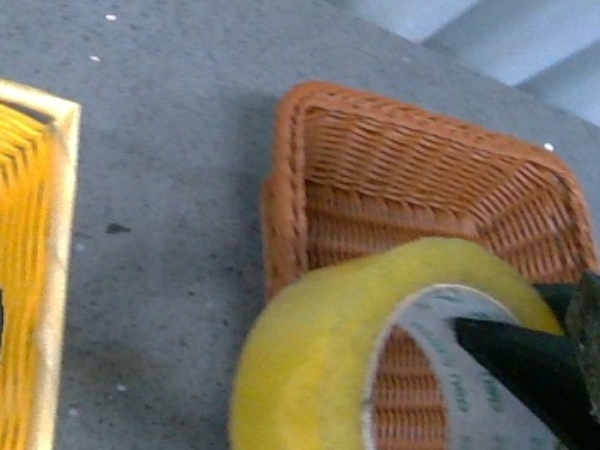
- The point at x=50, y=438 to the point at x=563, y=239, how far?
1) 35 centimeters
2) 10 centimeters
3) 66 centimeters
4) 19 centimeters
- 1) 35 centimeters
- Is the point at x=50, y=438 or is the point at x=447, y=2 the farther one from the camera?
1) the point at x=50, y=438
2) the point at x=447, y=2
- 2) the point at x=447, y=2
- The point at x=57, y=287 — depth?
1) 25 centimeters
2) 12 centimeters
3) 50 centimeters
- 1) 25 centimeters
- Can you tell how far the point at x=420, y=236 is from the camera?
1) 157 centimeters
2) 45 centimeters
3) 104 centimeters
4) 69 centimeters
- 2) 45 centimeters
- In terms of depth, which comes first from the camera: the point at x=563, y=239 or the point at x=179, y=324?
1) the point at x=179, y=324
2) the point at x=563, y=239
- 1) the point at x=179, y=324
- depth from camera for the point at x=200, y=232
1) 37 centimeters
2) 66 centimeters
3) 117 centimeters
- 1) 37 centimeters
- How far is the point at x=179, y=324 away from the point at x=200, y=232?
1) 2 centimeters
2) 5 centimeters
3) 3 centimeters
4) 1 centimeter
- 2) 5 centimeters
